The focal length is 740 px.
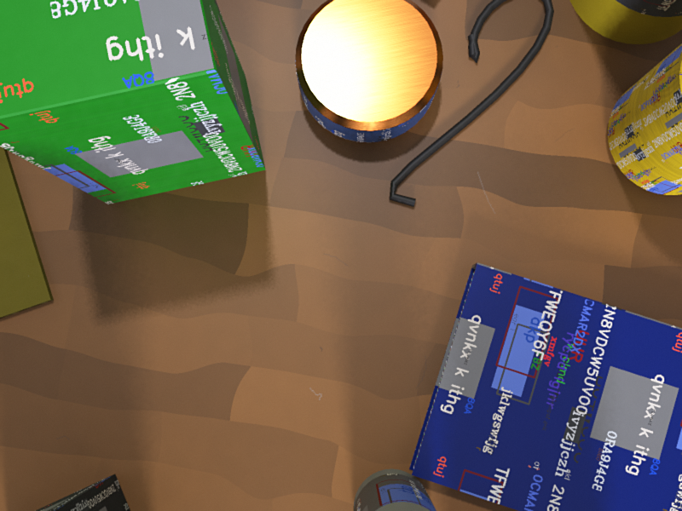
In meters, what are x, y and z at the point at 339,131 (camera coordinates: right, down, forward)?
(-0.001, -0.073, 0.435)

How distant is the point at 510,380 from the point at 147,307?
0.709ft

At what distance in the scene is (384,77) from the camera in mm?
419

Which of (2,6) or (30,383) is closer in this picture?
(2,6)

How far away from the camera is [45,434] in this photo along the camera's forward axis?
1.424ft

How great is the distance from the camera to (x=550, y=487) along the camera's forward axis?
0.412 m

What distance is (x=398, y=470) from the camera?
1.403 feet

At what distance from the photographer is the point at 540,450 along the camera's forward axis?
16.29 inches

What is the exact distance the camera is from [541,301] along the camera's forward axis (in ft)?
1.385

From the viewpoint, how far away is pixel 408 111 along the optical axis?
41.7 cm

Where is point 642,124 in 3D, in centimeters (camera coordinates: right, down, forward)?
(16.1, -7.0, 39.5)

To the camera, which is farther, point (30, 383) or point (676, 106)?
point (30, 383)

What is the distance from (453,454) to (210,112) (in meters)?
0.230

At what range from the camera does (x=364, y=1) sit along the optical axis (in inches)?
16.68

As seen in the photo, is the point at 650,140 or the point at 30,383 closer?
the point at 650,140

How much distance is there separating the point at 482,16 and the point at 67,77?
26.9 cm

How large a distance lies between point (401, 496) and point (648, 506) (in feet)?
0.498
